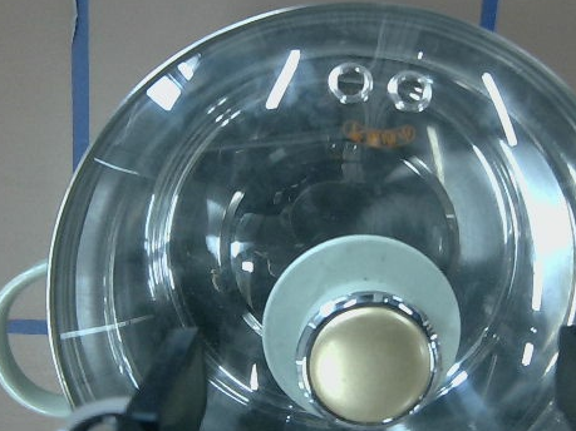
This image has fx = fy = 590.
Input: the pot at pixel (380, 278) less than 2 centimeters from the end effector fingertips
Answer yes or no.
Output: no
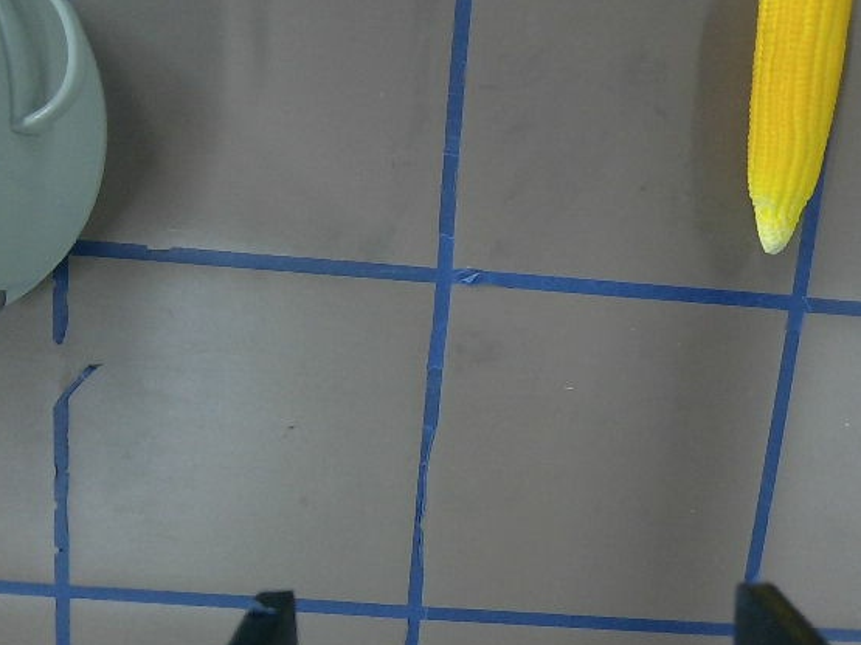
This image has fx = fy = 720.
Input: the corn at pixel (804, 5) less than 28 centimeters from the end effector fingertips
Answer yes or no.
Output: no
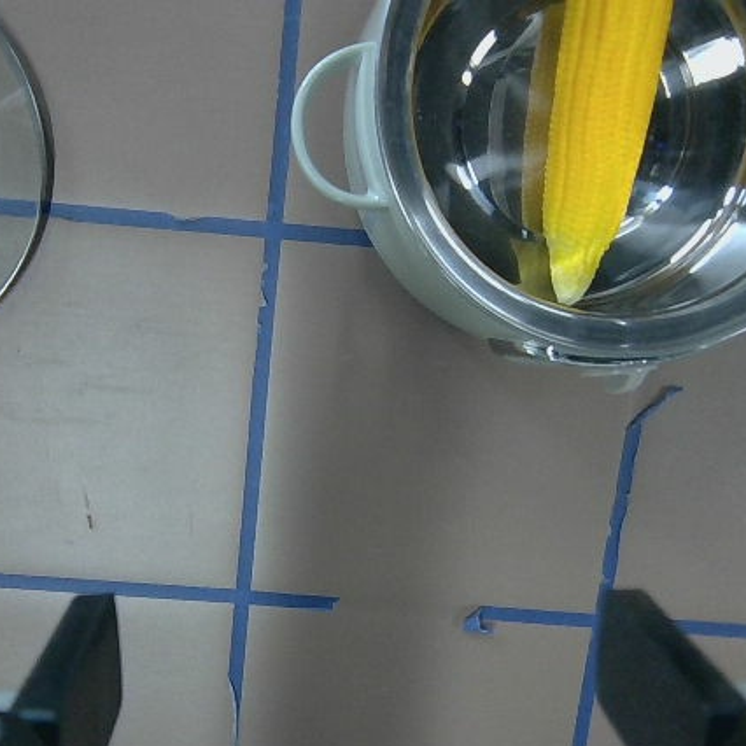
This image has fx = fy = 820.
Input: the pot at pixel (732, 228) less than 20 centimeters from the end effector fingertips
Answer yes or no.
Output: no
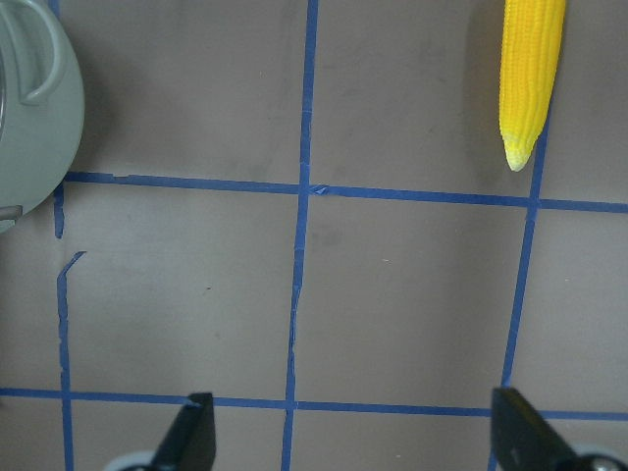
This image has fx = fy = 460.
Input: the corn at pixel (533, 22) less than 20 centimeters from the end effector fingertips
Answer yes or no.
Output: no
